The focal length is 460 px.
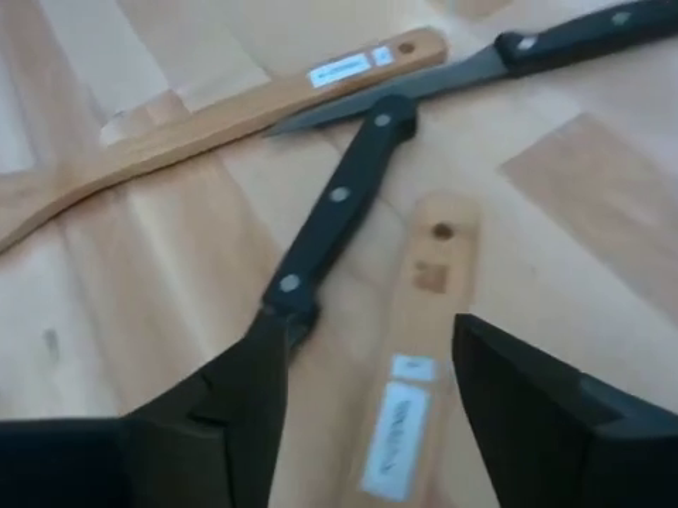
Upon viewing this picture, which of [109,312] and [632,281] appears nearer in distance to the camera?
[632,281]

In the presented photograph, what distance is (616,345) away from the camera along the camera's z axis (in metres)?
0.141

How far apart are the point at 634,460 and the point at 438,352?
97 millimetres

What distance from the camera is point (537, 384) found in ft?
0.233

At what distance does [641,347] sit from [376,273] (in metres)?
0.087

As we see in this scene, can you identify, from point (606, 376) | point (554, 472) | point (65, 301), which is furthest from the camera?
point (65, 301)

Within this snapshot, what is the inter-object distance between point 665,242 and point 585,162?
4.1 centimetres

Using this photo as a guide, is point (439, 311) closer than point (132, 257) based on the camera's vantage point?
Yes

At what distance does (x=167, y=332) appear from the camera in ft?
0.559

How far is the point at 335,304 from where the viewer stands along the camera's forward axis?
0.165 metres

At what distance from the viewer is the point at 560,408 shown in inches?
2.58

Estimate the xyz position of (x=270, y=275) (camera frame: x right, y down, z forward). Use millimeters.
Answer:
(-26, 8, 175)

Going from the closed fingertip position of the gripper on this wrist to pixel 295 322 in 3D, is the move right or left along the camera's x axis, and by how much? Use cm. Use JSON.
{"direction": "left", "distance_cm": 2.4}

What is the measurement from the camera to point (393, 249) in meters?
0.172

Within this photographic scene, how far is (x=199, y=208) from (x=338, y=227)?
0.067 metres

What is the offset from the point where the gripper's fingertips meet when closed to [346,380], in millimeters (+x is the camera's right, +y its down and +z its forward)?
(-7, 21, 41)

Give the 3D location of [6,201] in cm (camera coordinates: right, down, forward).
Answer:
(-16.3, -2.6, 22.1)

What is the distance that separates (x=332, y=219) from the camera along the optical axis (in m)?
0.173

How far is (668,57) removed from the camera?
196 millimetres

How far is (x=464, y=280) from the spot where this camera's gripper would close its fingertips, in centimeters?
6.3

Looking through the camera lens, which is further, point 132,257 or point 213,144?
point 213,144

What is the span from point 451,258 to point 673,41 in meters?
0.146

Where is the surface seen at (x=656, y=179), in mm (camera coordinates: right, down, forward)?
(117, -27, 168)

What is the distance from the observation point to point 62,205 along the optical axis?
21.3 centimetres

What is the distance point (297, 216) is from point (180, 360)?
7.1 cm

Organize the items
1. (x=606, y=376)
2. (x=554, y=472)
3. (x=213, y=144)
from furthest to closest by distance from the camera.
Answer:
(x=213, y=144) → (x=606, y=376) → (x=554, y=472)

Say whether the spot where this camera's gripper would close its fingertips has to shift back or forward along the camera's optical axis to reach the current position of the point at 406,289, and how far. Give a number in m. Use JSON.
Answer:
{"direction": "forward", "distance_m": 0.053}
